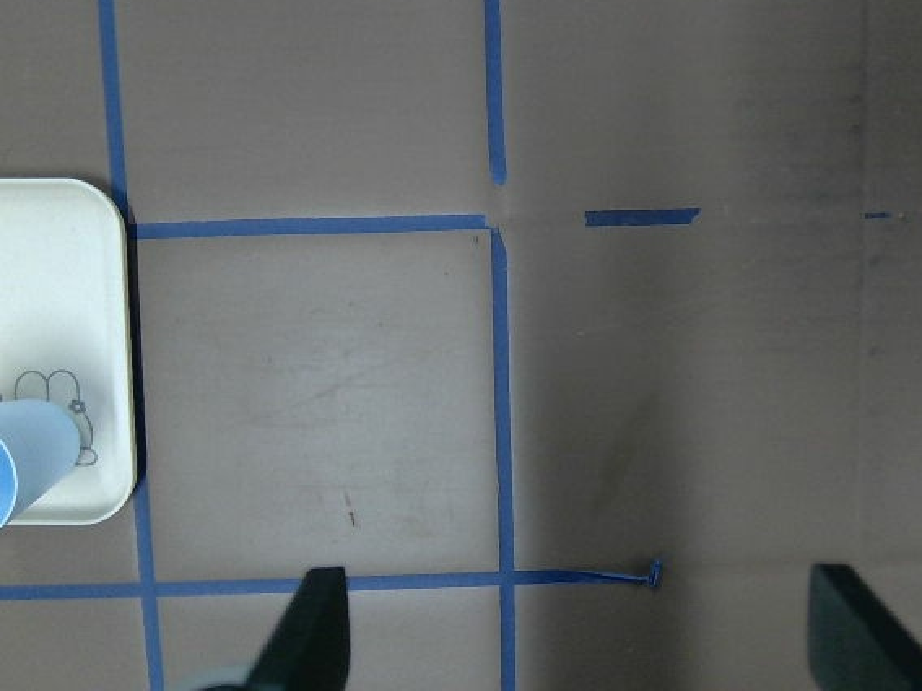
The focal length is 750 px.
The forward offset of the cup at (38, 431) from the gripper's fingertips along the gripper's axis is 28 centimeters.
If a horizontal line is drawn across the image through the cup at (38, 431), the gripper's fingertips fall below it.
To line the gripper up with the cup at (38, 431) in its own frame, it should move 30 centimeters to the left and 5 centimeters down.
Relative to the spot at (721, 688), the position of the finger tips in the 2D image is higher.
